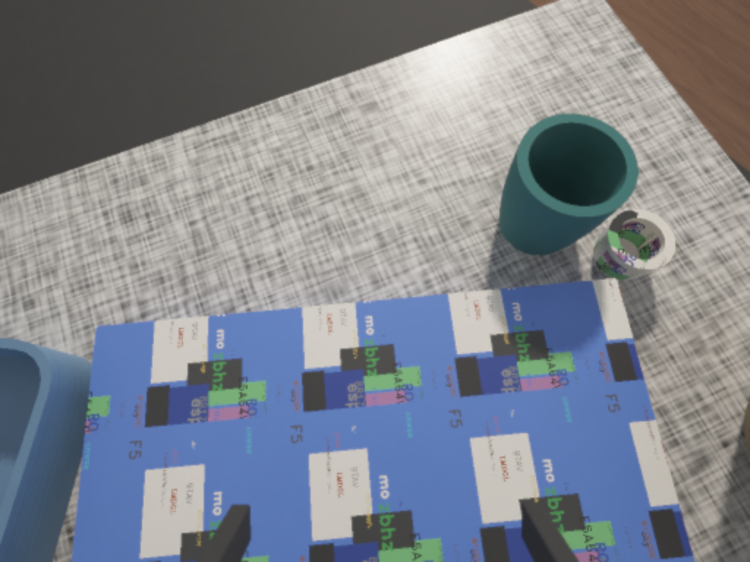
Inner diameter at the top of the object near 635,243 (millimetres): 22
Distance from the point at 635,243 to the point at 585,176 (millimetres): 49
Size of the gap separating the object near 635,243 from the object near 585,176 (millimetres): 7
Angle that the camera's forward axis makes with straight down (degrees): 19
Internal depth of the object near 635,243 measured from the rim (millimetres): 20
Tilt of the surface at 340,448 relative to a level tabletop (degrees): 0
